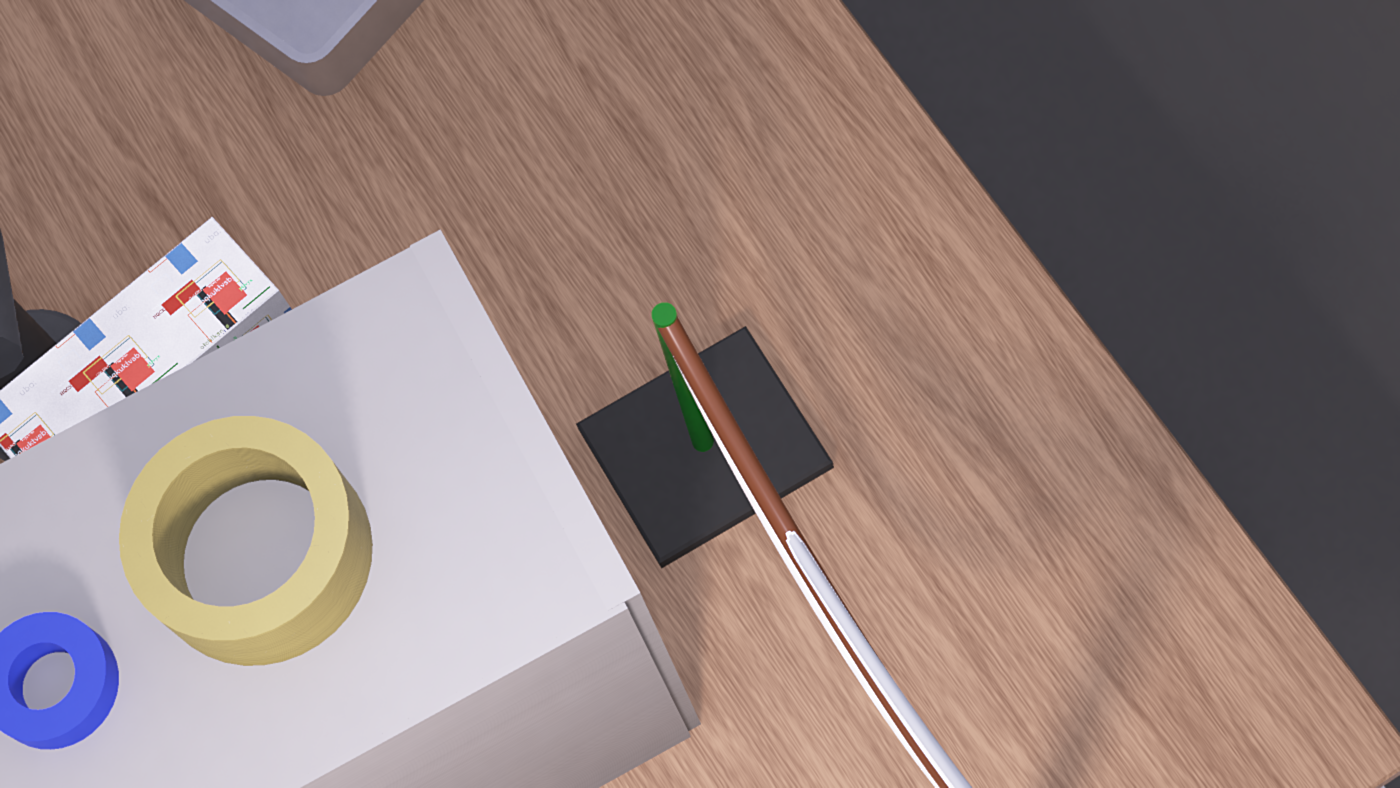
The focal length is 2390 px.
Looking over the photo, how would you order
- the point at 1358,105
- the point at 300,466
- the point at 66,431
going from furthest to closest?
1. the point at 1358,105
2. the point at 66,431
3. the point at 300,466

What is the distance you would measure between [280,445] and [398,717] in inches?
5.39

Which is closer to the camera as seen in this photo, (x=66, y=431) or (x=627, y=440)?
(x=66, y=431)

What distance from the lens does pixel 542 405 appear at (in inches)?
57.16

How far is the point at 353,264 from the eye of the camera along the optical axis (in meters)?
1.498

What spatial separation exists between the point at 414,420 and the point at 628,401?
294 millimetres

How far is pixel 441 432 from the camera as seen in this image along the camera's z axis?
1.149m

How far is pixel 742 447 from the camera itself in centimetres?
123.9

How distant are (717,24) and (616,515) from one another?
1.092 ft

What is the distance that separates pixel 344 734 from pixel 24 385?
297mm

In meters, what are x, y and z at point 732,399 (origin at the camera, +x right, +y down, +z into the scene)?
(0.019, 0.003, 1.425)

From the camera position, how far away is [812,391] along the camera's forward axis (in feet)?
4.715

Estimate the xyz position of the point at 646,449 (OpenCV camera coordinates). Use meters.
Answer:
(-0.032, 0.033, 1.419)

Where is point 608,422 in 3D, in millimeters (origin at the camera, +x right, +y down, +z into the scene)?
(-55, 17, 1428)

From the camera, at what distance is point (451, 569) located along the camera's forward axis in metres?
1.125

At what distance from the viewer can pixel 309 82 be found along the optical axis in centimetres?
152.6

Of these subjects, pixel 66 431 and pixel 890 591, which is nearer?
pixel 66 431

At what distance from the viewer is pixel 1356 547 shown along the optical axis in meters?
1.833

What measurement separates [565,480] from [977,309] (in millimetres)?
398

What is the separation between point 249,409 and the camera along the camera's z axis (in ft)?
3.818

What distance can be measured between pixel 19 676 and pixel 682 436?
1.452 ft

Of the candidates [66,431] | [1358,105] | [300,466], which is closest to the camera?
[300,466]

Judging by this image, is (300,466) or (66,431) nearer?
(300,466)
